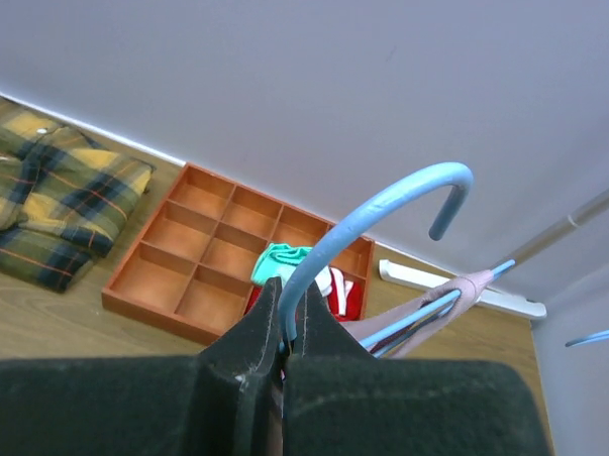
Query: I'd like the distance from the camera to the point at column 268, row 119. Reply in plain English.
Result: Seen from the camera, the point at column 268, row 119 lies at a depth of 62.1 cm.
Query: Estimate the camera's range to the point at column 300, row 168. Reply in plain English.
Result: Looking through the camera, the point at column 300, row 168 is about 67.9 cm away.
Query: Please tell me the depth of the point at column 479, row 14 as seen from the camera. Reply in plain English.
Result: From the viewpoint of this photo, the point at column 479, row 14 is 46.4 cm away.
